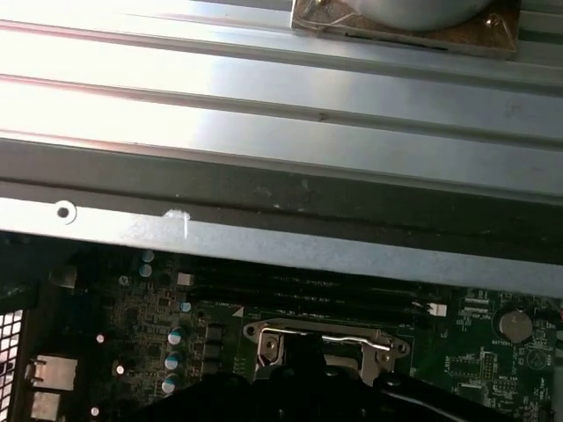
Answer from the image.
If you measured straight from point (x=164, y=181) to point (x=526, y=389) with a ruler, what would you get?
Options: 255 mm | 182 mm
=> 255 mm
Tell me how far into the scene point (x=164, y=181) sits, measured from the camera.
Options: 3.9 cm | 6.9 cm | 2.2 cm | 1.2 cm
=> 6.9 cm
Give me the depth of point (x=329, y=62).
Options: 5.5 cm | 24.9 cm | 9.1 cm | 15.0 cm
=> 24.9 cm
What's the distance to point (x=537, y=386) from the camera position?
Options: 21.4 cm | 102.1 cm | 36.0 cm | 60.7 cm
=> 21.4 cm
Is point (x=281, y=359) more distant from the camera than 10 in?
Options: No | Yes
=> No
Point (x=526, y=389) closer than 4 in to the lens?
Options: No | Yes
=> No
